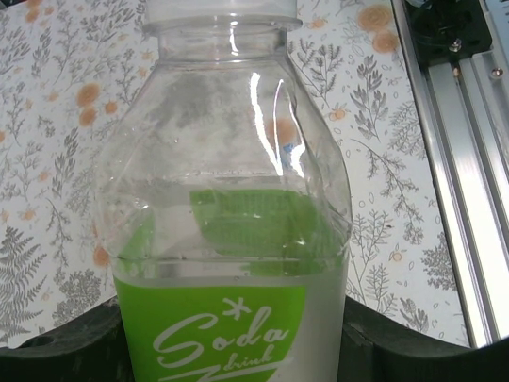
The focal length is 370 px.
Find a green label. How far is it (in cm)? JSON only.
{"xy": [206, 346], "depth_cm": 7.5}
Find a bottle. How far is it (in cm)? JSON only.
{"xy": [223, 221], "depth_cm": 7.1}
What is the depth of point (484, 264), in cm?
32.3
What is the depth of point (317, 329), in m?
0.077
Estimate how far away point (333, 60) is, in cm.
43.6
